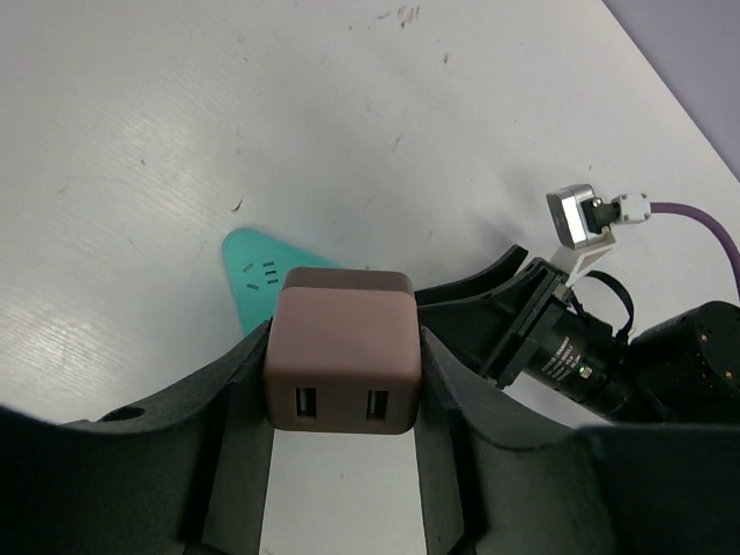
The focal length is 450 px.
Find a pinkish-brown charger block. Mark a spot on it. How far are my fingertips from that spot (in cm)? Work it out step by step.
Where the fingertips would meet: pixel (350, 334), depth ≈ 14.9 cm
Pinkish-brown charger block: pixel (342, 343), depth ≈ 11.5 cm
Ahead = object depth − fingertip depth = 11.5 − 14.9 = -3.4 cm
Right of the fingertips ≈ -0.1 cm
Down from the fingertips ≈ -0.2 cm
Total distance = √(ahead² + right² + down²) = √((-3.4)² + (-0.1)² + (-0.2)²) = 3.4 cm
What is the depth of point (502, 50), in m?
0.42
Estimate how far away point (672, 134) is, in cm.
52.0
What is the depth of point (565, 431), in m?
0.07
